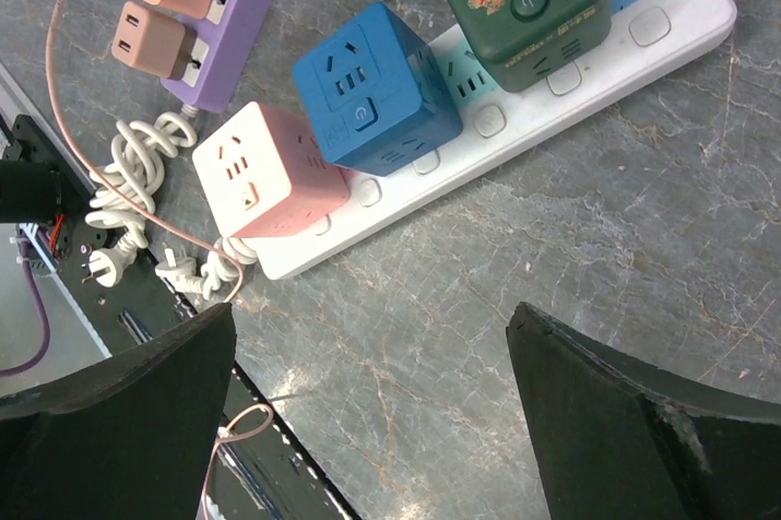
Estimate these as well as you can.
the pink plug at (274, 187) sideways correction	2.1 inches left
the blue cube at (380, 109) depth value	8.7 inches
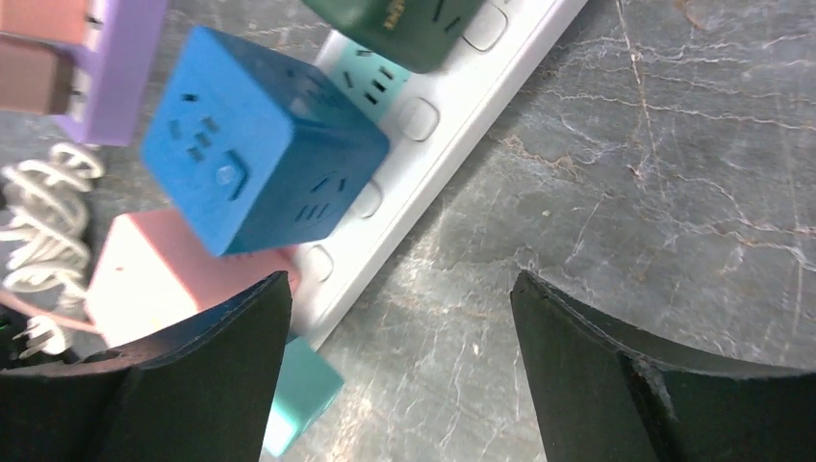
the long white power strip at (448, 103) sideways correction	0.7 inches right
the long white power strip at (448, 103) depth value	6.4 inches
